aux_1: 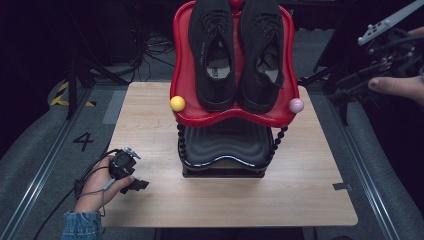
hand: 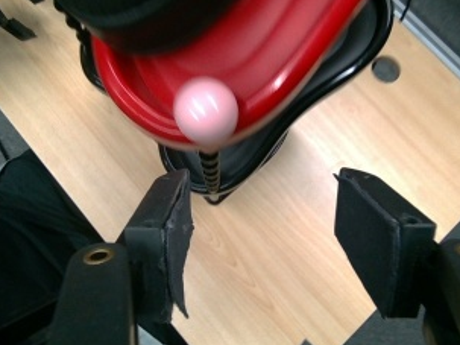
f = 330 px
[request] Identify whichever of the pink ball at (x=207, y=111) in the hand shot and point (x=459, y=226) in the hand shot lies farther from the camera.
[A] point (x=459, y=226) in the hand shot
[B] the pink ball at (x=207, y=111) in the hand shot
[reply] [A] point (x=459, y=226) in the hand shot
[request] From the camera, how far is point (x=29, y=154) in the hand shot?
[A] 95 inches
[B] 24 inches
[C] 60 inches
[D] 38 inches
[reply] [B] 24 inches
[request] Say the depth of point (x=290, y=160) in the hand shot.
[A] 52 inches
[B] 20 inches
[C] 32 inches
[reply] [B] 20 inches
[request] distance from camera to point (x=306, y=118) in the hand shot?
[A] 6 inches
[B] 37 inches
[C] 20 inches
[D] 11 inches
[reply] [C] 20 inches
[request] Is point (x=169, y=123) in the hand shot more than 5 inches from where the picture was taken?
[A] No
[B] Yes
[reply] [B] Yes
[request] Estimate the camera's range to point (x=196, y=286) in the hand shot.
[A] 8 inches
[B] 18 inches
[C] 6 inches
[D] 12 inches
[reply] [B] 18 inches
